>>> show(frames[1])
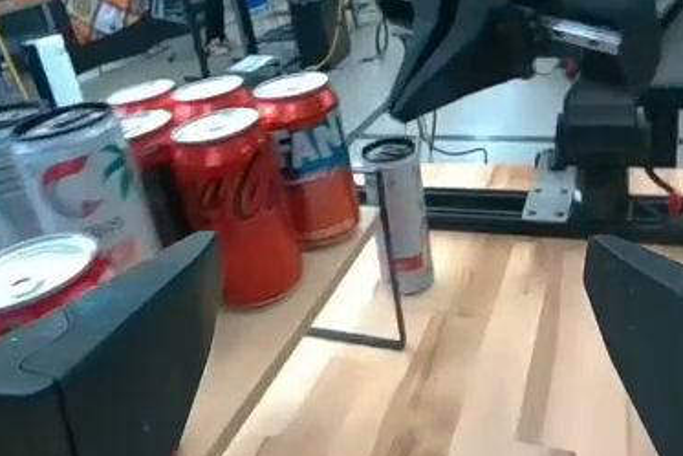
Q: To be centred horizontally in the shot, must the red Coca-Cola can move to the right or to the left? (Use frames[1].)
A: right
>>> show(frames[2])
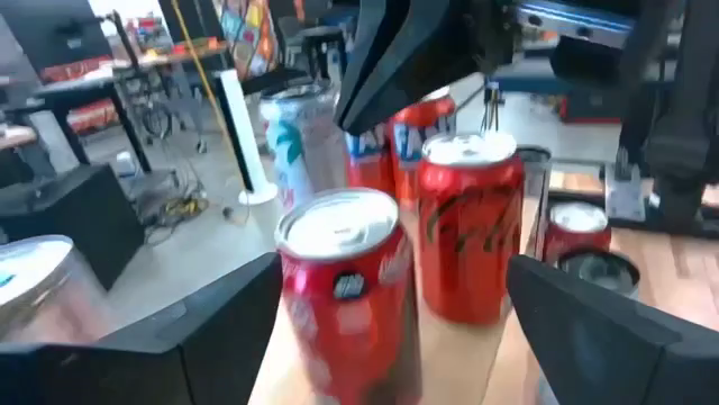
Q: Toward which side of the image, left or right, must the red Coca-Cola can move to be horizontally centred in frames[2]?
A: left
